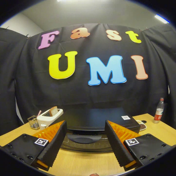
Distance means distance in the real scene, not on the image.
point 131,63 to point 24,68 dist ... 116.7cm
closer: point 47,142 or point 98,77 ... point 47,142
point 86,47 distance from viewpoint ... 69.4cm
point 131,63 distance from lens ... 65.4cm
